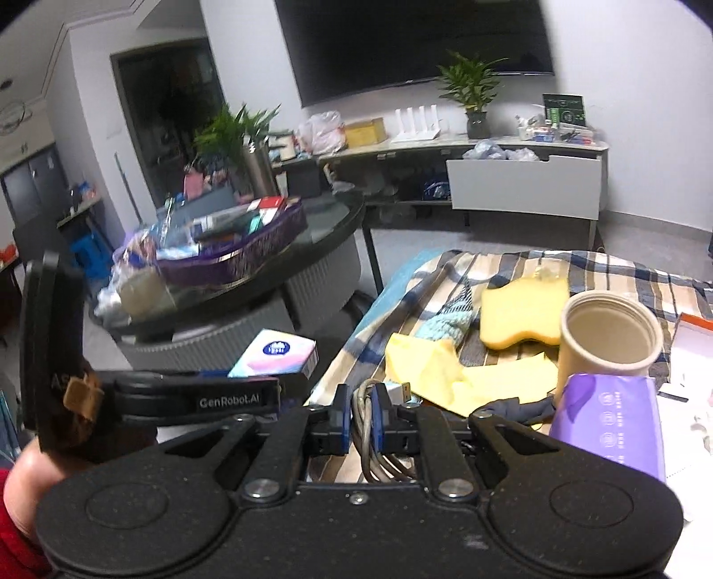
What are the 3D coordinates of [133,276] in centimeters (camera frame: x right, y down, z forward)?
(-40.2, -6.4, 49.0)

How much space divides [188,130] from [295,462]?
3749 millimetres

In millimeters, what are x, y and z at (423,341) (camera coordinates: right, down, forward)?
(57, 26, 292)

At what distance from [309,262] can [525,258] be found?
333mm

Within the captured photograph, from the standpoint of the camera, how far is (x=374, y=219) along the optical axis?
5.503 feet

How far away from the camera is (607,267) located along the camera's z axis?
1.235ft

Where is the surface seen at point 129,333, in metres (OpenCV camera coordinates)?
(-0.405, 0.038, 0.483)

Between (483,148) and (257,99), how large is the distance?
155.0 centimetres

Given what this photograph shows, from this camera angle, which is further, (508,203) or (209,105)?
(209,105)

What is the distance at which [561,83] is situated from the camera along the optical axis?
3.122 ft

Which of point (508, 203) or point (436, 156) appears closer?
point (508, 203)

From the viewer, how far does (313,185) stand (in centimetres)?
76.4

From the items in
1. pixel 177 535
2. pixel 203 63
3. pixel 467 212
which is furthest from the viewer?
pixel 203 63

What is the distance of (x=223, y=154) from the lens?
73.3 centimetres

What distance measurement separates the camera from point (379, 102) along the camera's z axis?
142.0 cm

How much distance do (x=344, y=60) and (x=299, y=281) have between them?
1398mm

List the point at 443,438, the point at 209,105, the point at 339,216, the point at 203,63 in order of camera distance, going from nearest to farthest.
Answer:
the point at 443,438 → the point at 339,216 → the point at 203,63 → the point at 209,105

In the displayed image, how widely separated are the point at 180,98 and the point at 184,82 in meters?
0.18

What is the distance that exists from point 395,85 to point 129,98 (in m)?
2.40

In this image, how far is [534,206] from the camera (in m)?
1.01

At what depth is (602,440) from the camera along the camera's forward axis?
0.411ft

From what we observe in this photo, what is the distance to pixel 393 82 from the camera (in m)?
1.28

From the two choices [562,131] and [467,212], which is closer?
[562,131]
